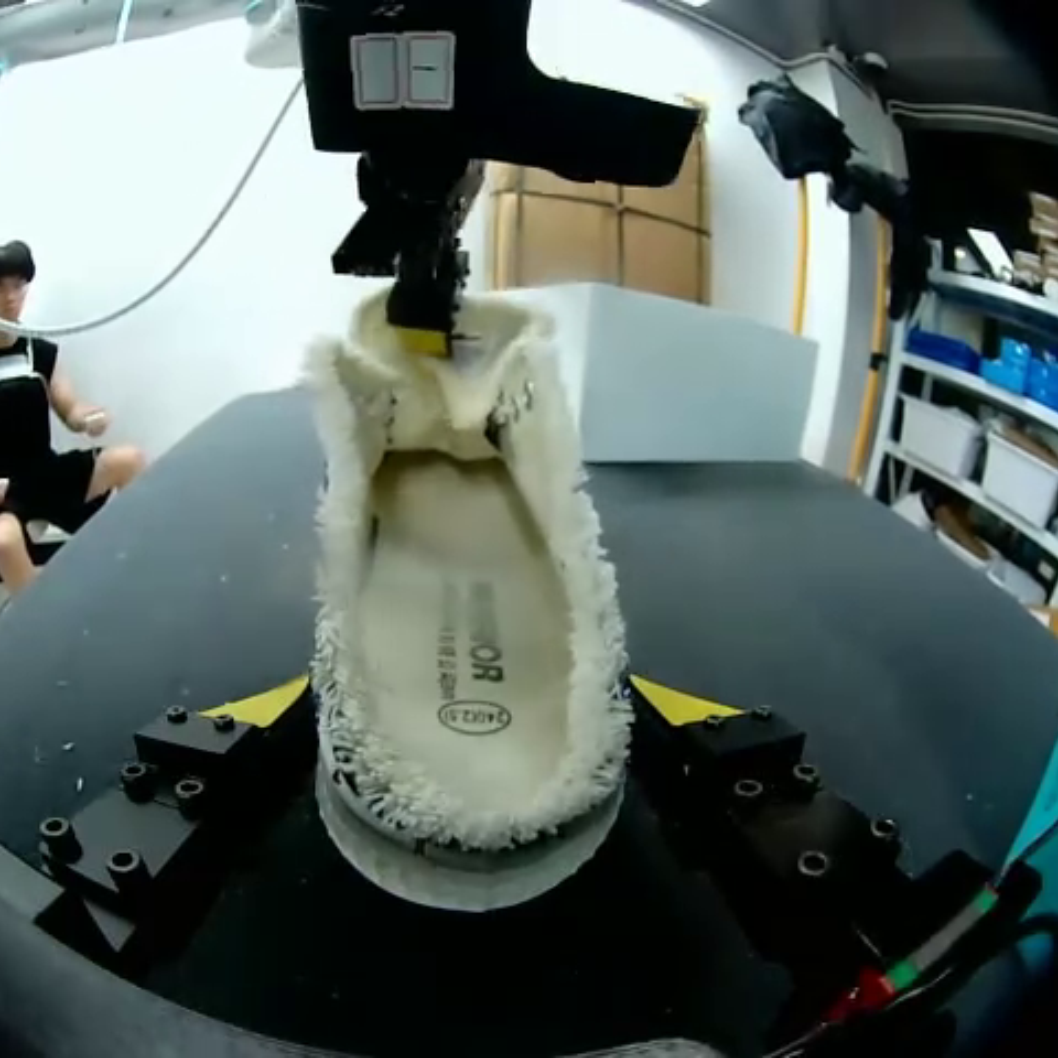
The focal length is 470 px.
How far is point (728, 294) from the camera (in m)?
1.438
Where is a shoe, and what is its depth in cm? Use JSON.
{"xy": [488, 693], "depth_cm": 11.2}
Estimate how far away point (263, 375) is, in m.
1.387
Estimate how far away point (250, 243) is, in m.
1.180
